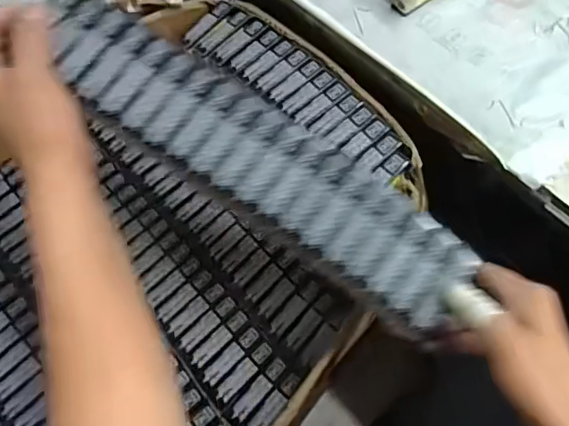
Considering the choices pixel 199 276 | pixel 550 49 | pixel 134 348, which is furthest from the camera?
pixel 199 276

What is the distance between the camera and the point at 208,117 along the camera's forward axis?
371 millimetres

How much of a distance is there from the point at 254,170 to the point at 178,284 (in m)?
0.219

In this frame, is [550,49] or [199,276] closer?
[550,49]

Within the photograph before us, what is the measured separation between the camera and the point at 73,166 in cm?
36.0

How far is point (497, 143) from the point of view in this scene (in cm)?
44.1

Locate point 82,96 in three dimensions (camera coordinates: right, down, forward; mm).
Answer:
(-134, -80, 374)

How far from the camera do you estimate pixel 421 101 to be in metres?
0.475

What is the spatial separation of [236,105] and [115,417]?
0.207 meters

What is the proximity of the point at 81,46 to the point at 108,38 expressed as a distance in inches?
0.70

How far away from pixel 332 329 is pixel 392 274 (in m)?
0.165

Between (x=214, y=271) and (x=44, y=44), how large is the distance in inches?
10.22

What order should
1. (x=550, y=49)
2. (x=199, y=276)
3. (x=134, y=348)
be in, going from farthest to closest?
1. (x=199, y=276)
2. (x=550, y=49)
3. (x=134, y=348)

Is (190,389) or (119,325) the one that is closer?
(119,325)

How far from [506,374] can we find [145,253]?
1.212 feet

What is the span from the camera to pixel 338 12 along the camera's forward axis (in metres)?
0.517

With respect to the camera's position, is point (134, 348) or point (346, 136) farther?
point (346, 136)

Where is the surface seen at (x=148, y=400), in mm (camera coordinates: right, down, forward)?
(-80, 113, 352)

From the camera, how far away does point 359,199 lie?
0.362 meters

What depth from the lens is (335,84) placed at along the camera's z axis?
52.9cm

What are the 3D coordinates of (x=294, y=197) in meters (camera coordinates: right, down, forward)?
(0.008, -0.012, 0.365)

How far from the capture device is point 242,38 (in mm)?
569

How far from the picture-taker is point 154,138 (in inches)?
14.56
